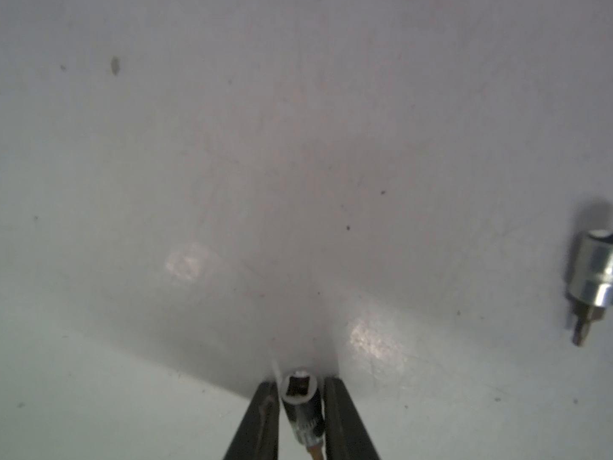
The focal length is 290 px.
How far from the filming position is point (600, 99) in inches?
2.80

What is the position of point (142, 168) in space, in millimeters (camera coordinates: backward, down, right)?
(-68, -14, -41)

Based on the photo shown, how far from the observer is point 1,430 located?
0.092 metres

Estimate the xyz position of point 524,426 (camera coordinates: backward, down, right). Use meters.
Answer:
(-0.108, 0.066, 0.077)

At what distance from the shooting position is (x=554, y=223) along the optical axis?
0.268ft

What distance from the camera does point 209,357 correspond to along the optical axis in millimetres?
89

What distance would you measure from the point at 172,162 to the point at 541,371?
12.8cm

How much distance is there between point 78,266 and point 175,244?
2.8 centimetres

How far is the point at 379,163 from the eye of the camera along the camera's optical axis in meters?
0.072

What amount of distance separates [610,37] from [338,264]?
0.077 metres

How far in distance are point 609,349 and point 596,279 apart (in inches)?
1.31

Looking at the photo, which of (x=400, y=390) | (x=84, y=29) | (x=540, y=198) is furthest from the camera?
(x=400, y=390)

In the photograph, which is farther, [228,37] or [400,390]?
[400,390]

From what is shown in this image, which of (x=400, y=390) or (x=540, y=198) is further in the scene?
(x=400, y=390)

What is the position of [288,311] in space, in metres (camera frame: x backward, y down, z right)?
(-0.086, 0.023, -0.006)

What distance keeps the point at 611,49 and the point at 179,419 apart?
0.501 ft

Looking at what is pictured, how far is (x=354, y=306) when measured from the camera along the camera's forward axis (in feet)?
0.285

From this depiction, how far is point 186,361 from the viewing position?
0.089m

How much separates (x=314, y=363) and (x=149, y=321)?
0.174ft

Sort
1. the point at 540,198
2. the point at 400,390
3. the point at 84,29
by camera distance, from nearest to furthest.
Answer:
the point at 84,29 < the point at 540,198 < the point at 400,390

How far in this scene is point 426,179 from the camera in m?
0.075

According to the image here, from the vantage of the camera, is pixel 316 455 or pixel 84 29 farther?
pixel 316 455

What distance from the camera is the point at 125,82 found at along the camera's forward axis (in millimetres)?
62
